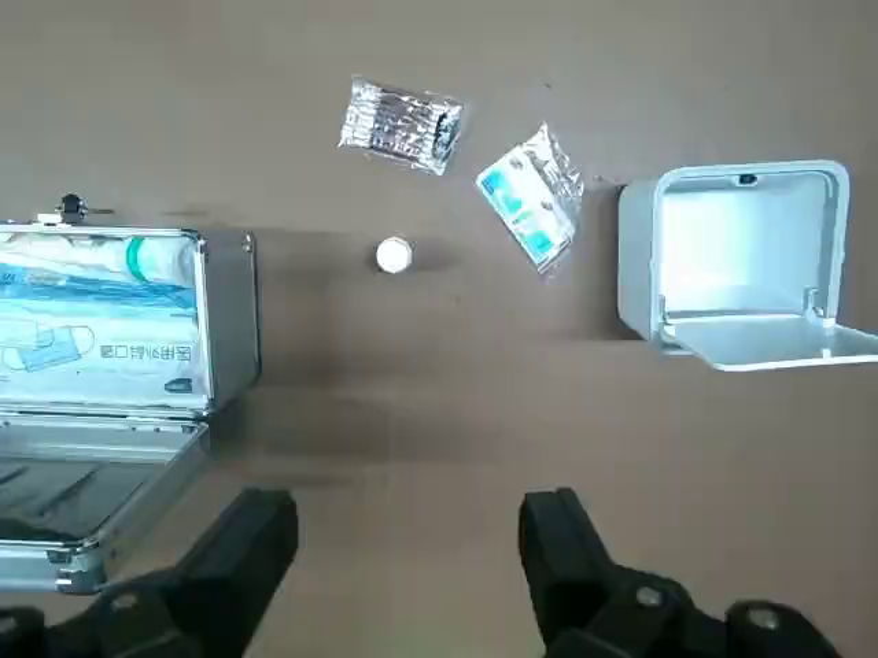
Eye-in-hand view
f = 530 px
> Across, is the medicine bottle at (x=393, y=255) bigger than 5.3 cm? Reply YES or NO.
NO
> how long is the swab packet at (x=402, y=124)
Measure in centimetres. Digits only.
11.2
> Please report the distance between the lens and the table at (x=452, y=399). Measure in centimetres. Digits only.
56.7
> Let's figure out how wide the swab packet at (x=402, y=124) is. Measure in centimetres. Digits only.
6.6
> need width of the glove packet at (x=534, y=200)
Measure in centimetres. Digits only.
8.8
> Based on this photo, what's the distance between the swab packet at (x=402, y=124) and the medical kit at (x=227, y=322)? Measure in centimetres. Digits only.
25.0
